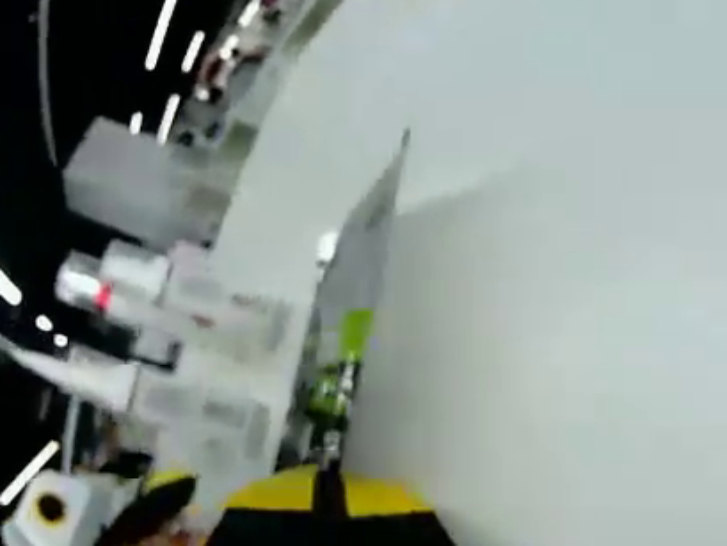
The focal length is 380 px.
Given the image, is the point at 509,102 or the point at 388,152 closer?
the point at 509,102

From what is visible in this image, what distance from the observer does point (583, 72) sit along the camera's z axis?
0.461 ft

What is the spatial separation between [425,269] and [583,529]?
13.9cm

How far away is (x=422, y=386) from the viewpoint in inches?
6.28

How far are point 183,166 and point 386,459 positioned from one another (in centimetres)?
455.1

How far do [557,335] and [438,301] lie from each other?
66mm

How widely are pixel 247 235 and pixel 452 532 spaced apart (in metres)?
0.53

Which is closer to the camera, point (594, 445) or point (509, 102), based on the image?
point (594, 445)

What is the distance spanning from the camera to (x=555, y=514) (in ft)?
0.29

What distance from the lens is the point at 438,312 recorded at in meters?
0.17

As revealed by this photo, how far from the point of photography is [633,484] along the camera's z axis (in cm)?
7.3

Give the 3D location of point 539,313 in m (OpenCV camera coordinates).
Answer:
(0.064, 0.014, 0.127)

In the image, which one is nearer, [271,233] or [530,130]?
[530,130]

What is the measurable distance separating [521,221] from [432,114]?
12.8 cm

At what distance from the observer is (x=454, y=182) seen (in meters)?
0.20

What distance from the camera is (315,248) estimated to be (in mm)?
320

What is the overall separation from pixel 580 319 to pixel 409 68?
0.918 ft

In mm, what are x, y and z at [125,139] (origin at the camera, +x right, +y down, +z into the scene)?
(-2910, -1754, 3843)

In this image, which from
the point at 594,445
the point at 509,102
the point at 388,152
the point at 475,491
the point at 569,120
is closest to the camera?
the point at 594,445

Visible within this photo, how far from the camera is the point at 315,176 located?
398 mm

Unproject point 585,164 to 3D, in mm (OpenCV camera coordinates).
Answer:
(90, -45, 129)

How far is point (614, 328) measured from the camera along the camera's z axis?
0.10 m

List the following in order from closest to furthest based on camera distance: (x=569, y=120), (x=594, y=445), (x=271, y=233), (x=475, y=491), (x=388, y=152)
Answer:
(x=594, y=445) → (x=475, y=491) → (x=569, y=120) → (x=388, y=152) → (x=271, y=233)
